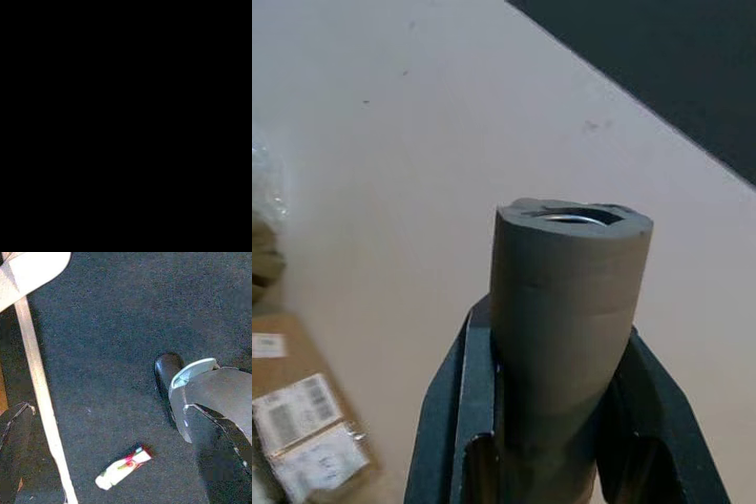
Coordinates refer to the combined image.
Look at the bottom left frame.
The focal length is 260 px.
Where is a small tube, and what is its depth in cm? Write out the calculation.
Pixel: (123, 467)
Endpoints: (98, 486), (147, 449)
Size in pixels = √((147 − 98)² + (486 − 449)²) = 61 px
Physical size ≈ 16.0 cm
Depth = focal length × physical size / size in pixels = 260 × 16.0 / 61 = 68.2 cm
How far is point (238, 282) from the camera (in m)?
0.568
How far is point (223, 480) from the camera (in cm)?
8.1
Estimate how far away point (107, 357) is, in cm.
62.3
